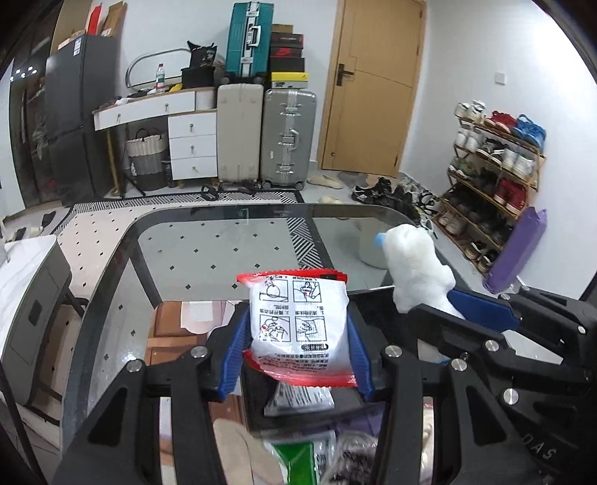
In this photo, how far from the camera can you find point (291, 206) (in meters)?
0.536

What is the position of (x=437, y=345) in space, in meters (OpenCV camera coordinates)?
(0.067, 0.046, 0.087)

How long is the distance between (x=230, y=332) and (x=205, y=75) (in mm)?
1615

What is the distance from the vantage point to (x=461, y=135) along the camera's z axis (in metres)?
1.077

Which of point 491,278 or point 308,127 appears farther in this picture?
point 308,127

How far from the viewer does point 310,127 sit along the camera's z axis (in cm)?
135.8

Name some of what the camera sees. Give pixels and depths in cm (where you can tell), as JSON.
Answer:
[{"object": "grey cabinet", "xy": [26, 299]}, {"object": "black bin", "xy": [369, 306], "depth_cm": 23.9}, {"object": "shoe rack", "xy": [493, 179]}, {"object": "white printed packet", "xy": [299, 399]}]

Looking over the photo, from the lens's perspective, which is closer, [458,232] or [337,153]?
[458,232]

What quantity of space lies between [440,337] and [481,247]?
1.548 m

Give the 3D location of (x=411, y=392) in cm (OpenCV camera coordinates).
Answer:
(3.5, 4.4, 5.3)

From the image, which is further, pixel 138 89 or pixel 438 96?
pixel 438 96

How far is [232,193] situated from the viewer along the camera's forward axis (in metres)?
1.525

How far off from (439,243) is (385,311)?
1.353 m

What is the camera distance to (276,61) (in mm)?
1149

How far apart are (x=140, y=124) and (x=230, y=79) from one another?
960mm

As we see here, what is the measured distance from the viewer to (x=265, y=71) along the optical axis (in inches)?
45.15

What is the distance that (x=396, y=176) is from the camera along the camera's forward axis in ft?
7.351

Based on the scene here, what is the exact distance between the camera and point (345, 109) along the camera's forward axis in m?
1.738
